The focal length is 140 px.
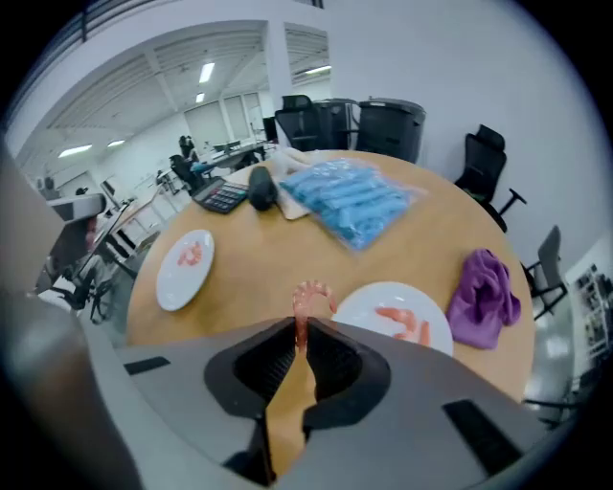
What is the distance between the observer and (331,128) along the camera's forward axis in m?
1.342

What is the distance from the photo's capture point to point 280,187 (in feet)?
1.077

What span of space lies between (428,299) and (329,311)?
0.426 feet

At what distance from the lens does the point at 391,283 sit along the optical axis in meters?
0.167

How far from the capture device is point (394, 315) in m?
0.146

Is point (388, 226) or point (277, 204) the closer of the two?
point (388, 226)

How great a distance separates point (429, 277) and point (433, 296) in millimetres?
31

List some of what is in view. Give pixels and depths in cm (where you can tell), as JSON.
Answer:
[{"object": "small white plate", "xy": [369, 309], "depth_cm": 15.4}, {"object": "curled pink shrimp", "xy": [306, 297]}]

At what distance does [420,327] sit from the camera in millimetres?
130

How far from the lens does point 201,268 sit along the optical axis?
21.6cm

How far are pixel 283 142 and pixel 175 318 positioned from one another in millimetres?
2435

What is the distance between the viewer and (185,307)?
17.9 centimetres

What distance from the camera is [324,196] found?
0.251 meters

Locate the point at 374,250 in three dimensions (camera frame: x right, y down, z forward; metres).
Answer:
(0.114, 0.004, 0.216)

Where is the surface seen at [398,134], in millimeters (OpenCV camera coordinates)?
(797, -944, 888)

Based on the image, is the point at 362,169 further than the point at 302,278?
Yes

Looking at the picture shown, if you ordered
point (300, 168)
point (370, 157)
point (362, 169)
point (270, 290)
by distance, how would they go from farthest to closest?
point (370, 157) → point (300, 168) → point (362, 169) → point (270, 290)

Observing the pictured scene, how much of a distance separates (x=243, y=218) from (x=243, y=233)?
1.89 inches
